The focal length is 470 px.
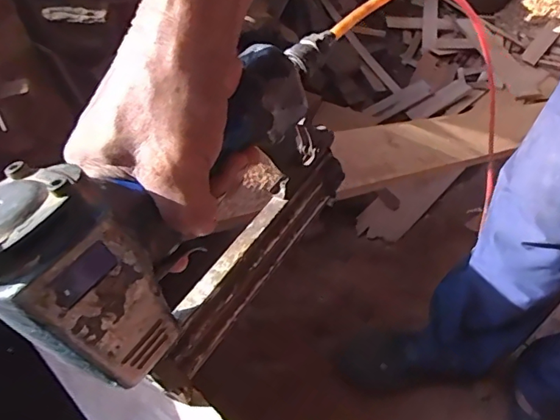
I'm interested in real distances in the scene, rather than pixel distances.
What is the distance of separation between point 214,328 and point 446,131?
79.9 centimetres

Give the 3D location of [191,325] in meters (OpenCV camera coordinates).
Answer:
(-0.052, 0.070, 0.297)

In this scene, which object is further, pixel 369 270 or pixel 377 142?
pixel 369 270

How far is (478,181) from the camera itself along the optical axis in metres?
1.249

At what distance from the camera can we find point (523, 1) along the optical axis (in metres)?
1.807

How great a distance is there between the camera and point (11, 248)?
0.617ft

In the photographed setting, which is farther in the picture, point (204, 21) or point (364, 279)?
point (364, 279)

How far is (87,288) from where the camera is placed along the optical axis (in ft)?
0.692

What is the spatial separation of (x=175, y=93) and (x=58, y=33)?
788mm

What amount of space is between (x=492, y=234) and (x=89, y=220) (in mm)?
582

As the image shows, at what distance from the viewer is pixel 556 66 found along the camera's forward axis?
164.4cm

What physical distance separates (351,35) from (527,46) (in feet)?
2.497

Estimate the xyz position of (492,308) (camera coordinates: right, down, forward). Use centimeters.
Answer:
(33.0, 15.2, 70.1)

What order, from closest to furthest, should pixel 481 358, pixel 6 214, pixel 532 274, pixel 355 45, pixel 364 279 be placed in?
pixel 6 214 → pixel 532 274 → pixel 481 358 → pixel 364 279 → pixel 355 45

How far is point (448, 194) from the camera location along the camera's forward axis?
1.168m

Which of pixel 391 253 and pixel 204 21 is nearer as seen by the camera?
pixel 204 21

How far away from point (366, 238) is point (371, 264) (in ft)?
0.279

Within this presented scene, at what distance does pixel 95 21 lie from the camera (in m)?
0.834

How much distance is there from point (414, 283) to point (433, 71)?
94.8 cm

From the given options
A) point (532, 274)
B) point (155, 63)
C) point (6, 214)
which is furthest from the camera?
point (532, 274)

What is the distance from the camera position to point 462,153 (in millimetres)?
973

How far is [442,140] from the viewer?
0.943 metres

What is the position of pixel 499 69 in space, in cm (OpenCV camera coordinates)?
(83.0, -53.3, 168.5)
